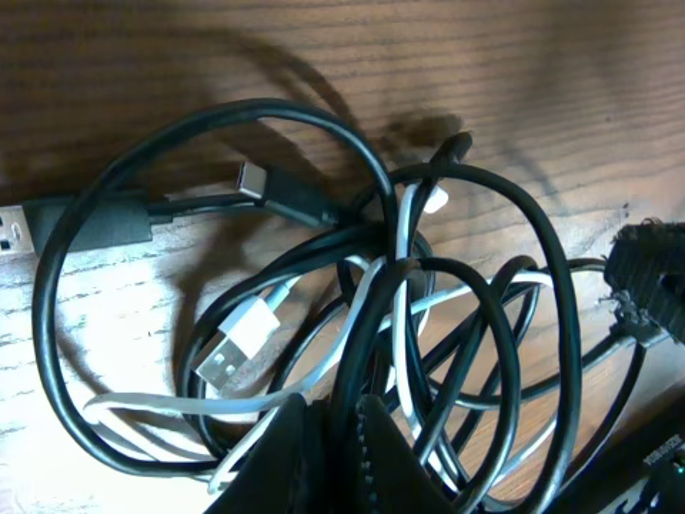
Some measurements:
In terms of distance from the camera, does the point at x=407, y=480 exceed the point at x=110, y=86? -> No
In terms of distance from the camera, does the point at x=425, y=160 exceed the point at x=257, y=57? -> Yes
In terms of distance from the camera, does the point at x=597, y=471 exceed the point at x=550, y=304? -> Yes
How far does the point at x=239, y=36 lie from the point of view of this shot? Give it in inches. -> About 4.9 inches
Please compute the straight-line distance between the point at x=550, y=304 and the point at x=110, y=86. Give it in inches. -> About 8.9 inches
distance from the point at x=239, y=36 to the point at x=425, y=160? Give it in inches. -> About 3.1 inches
